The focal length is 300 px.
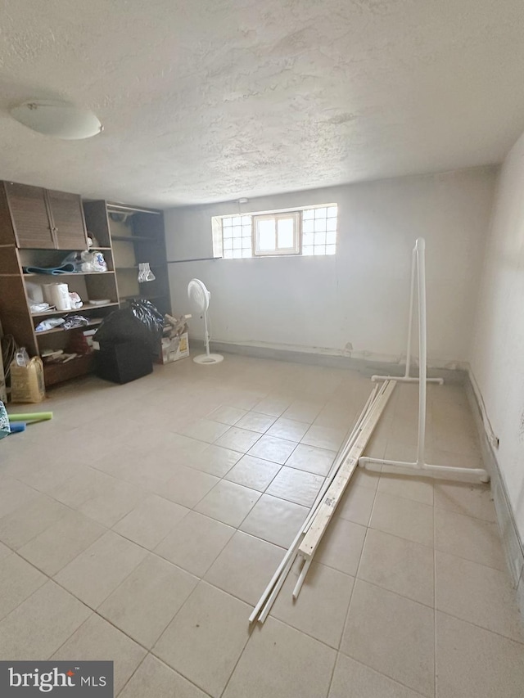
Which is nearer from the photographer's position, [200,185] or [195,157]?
[195,157]

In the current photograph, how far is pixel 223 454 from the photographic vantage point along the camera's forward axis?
2.18m

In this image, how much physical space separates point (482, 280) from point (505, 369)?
1.42 metres

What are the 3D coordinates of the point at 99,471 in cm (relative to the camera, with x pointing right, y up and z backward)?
(-109, -82, -201)

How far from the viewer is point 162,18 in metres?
0.99

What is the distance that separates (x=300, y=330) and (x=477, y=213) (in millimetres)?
2199

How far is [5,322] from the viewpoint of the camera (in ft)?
10.5

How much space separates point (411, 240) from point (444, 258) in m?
0.38

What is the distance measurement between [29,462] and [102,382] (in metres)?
1.52

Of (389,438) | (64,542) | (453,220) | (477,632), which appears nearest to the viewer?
(477,632)

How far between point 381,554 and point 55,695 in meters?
1.31

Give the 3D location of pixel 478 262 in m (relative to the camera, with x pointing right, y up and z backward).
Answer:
(2.13, 0.85, -2.95)

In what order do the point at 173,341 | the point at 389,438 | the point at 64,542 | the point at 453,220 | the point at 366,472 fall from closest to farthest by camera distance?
1. the point at 64,542
2. the point at 366,472
3. the point at 389,438
4. the point at 453,220
5. the point at 173,341

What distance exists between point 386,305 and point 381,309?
63mm

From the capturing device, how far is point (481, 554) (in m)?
1.39

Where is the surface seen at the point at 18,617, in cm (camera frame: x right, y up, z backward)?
(-95, -105, -117)

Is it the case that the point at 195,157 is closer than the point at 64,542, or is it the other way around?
the point at 64,542

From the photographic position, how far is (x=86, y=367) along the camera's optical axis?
367 centimetres

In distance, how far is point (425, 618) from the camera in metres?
1.15

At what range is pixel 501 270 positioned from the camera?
224 cm

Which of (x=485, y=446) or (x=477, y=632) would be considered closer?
(x=477, y=632)

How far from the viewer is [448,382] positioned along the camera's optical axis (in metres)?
3.26

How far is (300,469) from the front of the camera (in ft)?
6.63
